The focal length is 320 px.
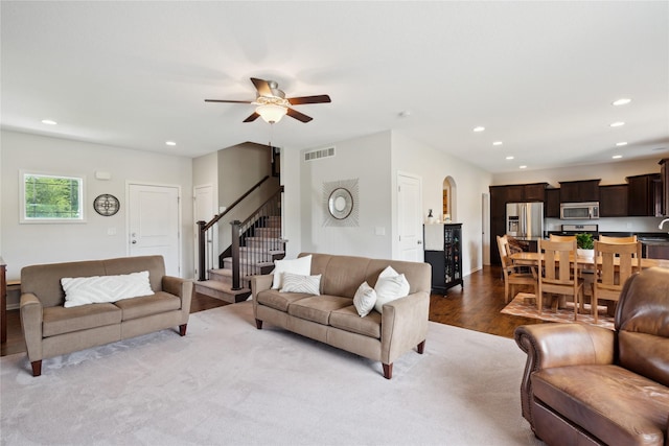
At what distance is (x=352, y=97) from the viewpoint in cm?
350

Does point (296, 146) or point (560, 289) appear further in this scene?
point (296, 146)

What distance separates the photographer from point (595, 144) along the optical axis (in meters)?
5.82

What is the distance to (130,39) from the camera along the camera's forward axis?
235 cm

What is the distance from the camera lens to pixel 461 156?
684cm

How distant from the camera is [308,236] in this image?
5977 mm

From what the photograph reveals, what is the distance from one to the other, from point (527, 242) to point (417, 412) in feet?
22.7

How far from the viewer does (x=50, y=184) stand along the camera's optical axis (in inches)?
202

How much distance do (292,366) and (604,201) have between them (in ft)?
27.8

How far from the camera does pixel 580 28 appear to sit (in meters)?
2.27

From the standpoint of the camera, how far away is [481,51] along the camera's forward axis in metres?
2.56

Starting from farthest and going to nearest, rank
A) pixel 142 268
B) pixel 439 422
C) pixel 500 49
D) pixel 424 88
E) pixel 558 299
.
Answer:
pixel 558 299, pixel 142 268, pixel 424 88, pixel 500 49, pixel 439 422

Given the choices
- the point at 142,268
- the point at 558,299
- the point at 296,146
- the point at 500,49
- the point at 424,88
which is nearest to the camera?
the point at 500,49

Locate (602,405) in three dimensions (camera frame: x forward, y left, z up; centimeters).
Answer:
(146, -124, -84)

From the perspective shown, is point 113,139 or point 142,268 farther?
point 113,139

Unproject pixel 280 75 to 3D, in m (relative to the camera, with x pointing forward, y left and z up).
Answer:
(2.95, 0.50, 1.38)

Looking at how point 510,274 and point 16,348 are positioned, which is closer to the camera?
point 16,348

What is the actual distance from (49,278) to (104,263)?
50 centimetres

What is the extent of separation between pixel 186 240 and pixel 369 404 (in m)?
5.80

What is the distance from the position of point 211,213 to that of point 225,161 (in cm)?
112

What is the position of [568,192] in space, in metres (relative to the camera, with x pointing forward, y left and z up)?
(7.92, -5.87, 0.76)

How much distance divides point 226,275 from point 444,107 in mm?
4599

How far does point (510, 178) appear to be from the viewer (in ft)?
30.1
